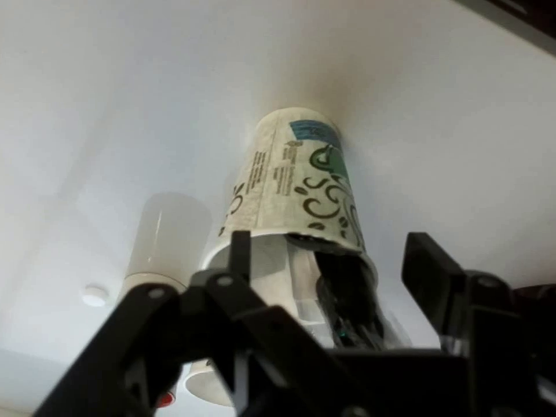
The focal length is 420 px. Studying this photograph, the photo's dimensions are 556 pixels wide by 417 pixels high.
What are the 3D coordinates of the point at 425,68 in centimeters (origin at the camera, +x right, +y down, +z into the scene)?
(8.2, -7.9, 24.6)

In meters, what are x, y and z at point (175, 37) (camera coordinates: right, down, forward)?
(-0.058, -0.096, 0.237)

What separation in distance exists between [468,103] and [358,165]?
77mm

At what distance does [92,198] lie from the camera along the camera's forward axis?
343 millimetres

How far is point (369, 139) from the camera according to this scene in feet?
0.935

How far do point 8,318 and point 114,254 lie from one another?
0.814 ft

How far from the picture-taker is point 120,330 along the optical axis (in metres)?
0.097

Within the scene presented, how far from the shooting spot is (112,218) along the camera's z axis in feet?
1.180

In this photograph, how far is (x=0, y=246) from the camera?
15.82 inches

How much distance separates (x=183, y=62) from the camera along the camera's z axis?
0.814ft

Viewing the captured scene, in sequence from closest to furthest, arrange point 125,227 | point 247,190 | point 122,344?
point 122,344
point 247,190
point 125,227

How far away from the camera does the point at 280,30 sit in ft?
0.762

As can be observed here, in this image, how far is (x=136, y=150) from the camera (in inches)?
11.83

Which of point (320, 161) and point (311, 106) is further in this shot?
point (311, 106)

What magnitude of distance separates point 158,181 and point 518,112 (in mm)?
245

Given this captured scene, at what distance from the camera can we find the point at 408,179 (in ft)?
1.016

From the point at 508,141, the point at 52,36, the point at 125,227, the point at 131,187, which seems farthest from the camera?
the point at 125,227

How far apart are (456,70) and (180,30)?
0.156 meters

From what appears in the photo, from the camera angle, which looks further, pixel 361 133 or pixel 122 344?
pixel 361 133

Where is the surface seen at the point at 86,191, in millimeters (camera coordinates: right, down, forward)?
(-156, -14, 336)

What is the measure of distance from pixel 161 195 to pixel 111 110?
0.083 m

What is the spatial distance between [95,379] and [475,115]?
0.259 meters

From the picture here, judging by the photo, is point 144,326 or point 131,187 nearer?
point 144,326
